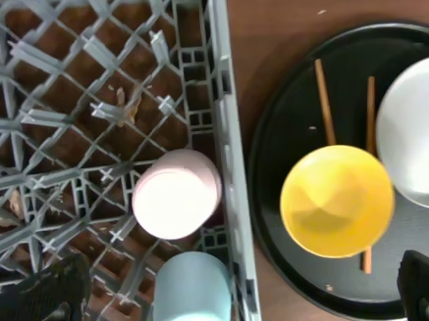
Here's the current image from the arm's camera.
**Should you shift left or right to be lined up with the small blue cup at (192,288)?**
left

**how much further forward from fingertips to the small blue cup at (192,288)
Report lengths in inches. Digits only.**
4.5

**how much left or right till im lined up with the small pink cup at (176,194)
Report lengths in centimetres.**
5.3 to the left

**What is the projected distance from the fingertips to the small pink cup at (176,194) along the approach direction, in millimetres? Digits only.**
132

